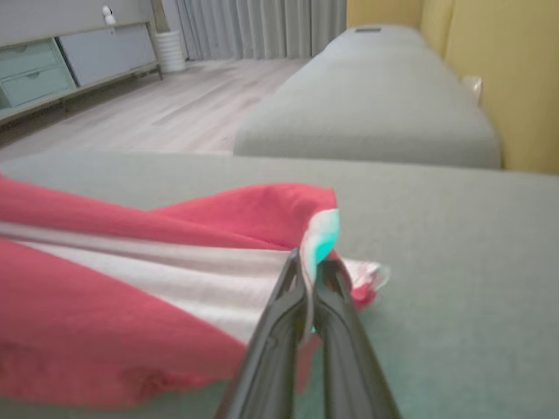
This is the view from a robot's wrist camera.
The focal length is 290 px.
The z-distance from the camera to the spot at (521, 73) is 20.3 in.
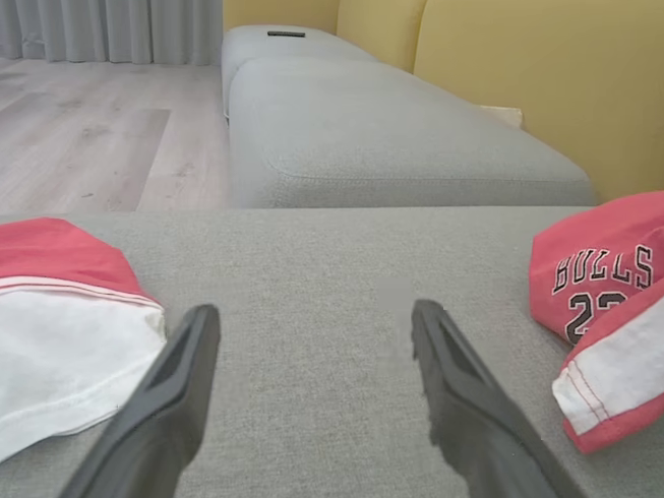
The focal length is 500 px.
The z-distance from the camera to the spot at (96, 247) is 12.5 in.
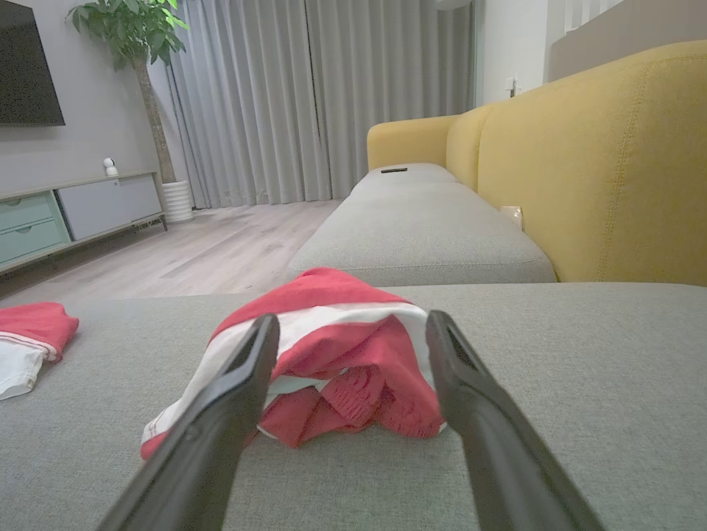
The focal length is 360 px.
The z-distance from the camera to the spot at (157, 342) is 15.6 in.
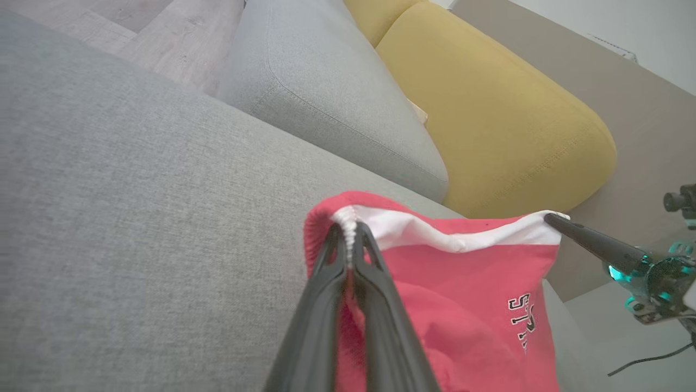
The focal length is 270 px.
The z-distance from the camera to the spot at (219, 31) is 46.0 in.
